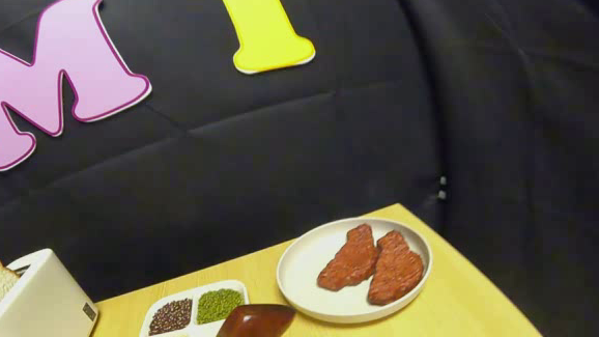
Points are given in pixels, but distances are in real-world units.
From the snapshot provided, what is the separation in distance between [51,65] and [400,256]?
0.64 metres

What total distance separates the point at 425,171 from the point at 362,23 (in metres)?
0.40

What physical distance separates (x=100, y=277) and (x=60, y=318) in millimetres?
230

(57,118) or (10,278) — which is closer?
(10,278)

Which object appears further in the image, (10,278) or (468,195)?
(468,195)

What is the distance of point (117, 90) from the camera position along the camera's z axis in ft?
1.64

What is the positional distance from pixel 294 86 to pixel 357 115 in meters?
0.14

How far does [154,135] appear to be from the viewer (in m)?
0.54

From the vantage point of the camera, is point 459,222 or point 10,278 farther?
point 459,222

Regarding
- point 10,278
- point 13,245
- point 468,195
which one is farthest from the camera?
point 468,195

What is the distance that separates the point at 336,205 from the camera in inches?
27.06

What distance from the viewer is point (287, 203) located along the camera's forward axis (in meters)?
0.65

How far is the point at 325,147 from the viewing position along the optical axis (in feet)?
2.14

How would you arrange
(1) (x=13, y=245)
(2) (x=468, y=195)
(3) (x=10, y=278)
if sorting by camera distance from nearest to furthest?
(3) (x=10, y=278) < (1) (x=13, y=245) < (2) (x=468, y=195)

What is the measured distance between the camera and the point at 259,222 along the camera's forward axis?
25.00 inches

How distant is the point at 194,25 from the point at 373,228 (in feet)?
1.57

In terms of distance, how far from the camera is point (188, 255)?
1.962ft

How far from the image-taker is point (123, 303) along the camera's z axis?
44.4 centimetres

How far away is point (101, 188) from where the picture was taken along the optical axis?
51.8 centimetres

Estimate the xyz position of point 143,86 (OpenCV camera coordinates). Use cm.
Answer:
(-25.0, -17.4, 51.5)

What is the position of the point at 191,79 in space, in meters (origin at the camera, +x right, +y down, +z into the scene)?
(-0.173, -0.184, 0.542)

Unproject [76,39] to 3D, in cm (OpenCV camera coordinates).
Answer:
(-35.5, -29.5, 45.5)

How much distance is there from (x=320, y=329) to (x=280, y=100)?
0.44 m
